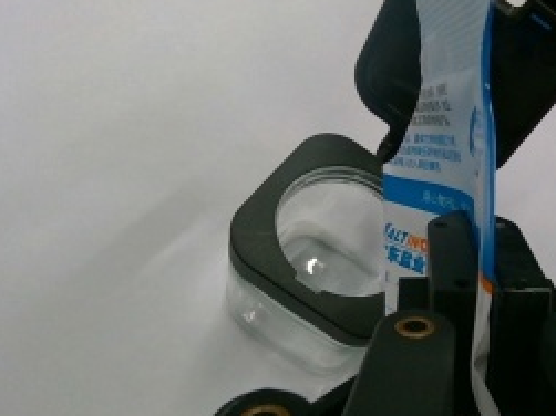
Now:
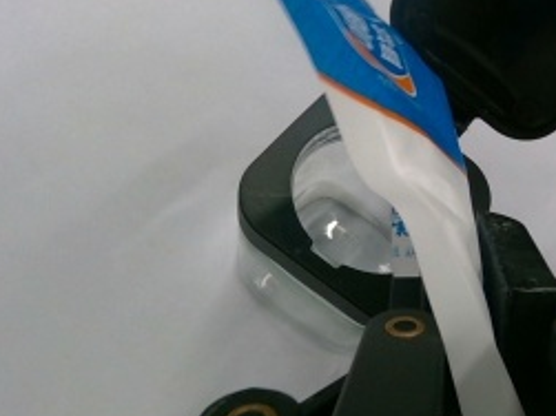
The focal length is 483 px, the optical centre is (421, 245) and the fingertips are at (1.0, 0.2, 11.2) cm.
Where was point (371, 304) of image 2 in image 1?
[355, 325]
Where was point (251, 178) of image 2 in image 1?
[240, 218]
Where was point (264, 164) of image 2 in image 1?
[252, 206]
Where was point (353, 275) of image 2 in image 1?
[337, 300]
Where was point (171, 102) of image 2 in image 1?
[160, 156]
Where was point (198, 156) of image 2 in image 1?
[186, 203]
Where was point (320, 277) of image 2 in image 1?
[306, 303]
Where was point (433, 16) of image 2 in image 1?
[391, 75]
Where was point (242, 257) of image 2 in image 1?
[232, 293]
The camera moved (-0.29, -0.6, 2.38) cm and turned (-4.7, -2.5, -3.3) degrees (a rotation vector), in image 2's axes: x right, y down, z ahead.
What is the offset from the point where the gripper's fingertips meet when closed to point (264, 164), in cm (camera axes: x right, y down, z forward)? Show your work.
In image 1: (252, 206)
Lens distortion: small
Corrected for the turn = (252, 206) rotated by (4.7, 2.5, 3.3) degrees = (277, 158)
Parallax in x = 277 - 264 = 13 px
Pixels from centre = 277 - 421 = -144 px
Depth = (focal length * move right - pixels from centre * move ahead) / parallax = (483 * (-0.29) - (-144) * 2.38) / 13 = (-140.07 - (-342.72)) / 13 = 202.65 / 13 = 15.6 cm
Right of the camera = (x - centre x) * depth / focal length = (264 - 421) * 15.6 / 483 = -5.1 cm
Down from the camera = (y - centre y) * depth / focal length = (164 - 245) * 15.6 / 483 = -2.6 cm
From the fingertips = (right, down, depth) - fingertips = (-5.1, -2.6, 15.6) - (1.0, 0.2, 11.2) = (-6.1, -2.8, 4.4) cm
Between the fingers? no
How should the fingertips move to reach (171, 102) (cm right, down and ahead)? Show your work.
In image 1: (160, 156)
Lens distortion: small
Corrected for the turn = (160, 156) rotated by (4.7, 2.5, 3.3) degrees = (188, 102)
Parallax in x = 188 - 171 = 17 px
Pixels from centre = 188 - 421 = -233 px
Depth = (focal length * move right - pixels from centre * move ahead) / parallax = (483 * (-0.29) - (-233) * 2.38) / 17 = (-140.07 - (-554.54)) / 17 = 414.47 / 17 = 24.4 cm
Right of the camera = (x - centre x) * depth / focal length = (171 - 421) * 24.4 / 483 = -12.6 cm
Down from the camera = (y - centre y) * depth / focal length = (102 - 245) * 24.4 / 483 = -7.2 cm
From the fingertips = (right, down, depth) - fingertips = (-12.6, -7.2, 24.4) - (1.0, 0.2, 11.2) = (-13.6, -7.4, 13.2) cm
Between the fingers? no
